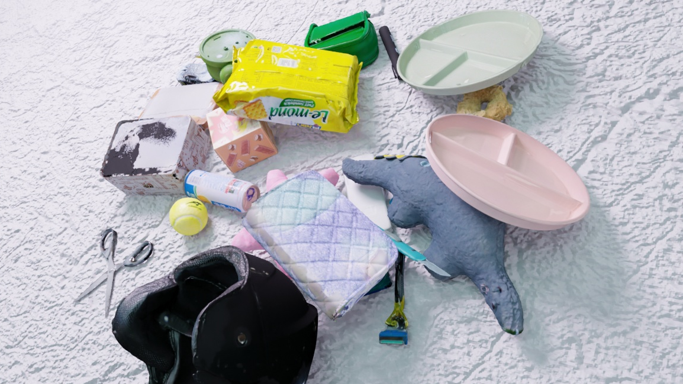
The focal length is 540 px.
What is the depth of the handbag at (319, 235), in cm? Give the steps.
Opposite edges: (270, 189), (367, 292)
Actual size across the view ≈ 19.7 cm
Apparent size = √((367 − 270)² + (292 − 189)²) = 141 px
Distance from the camera = focal length × actual size ÷ apparent size = 540 × 19.7 ÷ 141 = 75.4 cm
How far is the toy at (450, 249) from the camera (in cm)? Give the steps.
Opposite edges: (343, 160), (523, 328)
Actual size across the view ≈ 34.0 cm
Apparent size = √((523 − 343)² + (328 − 160)²) = 246 px
Distance from the camera = focal length × actual size ÷ apparent size = 540 × 34.0 ÷ 246 = 74.6 cm
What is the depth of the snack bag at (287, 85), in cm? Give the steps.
Opposite edges: (214, 94), (358, 117)
Actual size across the view ≈ 25.3 cm
Apparent size = √((358 − 214)² + (117 − 94)²) = 146 px
Distance from the camera = focal length × actual size ÷ apparent size = 540 × 25.3 ÷ 146 = 93.6 cm
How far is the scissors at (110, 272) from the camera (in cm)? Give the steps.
Opposite edges: (108, 228), (78, 301)
Actual size across the view ≈ 14.2 cm
Apparent size = √((108 − 78)² + (301 − 228)²) = 79 px
Distance from the camera = focal length × actual size ÷ apparent size = 540 × 14.2 ÷ 79 = 97.1 cm
